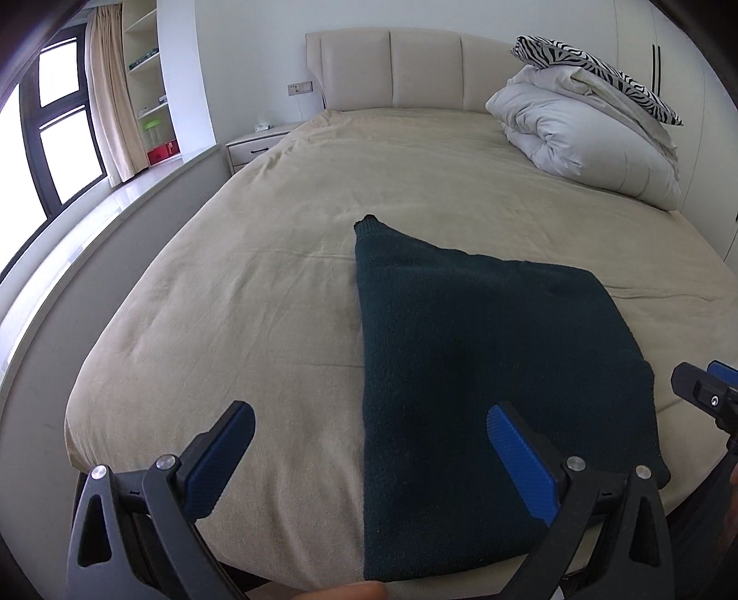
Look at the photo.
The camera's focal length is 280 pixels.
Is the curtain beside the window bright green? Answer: No, the curtain beside the window is beige.
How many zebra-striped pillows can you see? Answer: There is one zebra-striped pillow.
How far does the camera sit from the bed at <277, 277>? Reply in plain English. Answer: In this image, the depth of the bed at <277, 277> is roughly 11.1 inches.
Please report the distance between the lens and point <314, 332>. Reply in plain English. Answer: From where the picture was taken, point <314, 332> is about 9.1 inches away.
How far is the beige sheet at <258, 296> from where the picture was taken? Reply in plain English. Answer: The depth of the beige sheet at <258, 296> is 10.4 inches.
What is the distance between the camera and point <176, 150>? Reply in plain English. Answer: The z-distance from the camera to point <176, 150> is 55.8 inches.
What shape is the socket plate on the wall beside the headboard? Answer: The socket plate is rectangular.
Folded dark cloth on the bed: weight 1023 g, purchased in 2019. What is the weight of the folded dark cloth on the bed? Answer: 1023 g
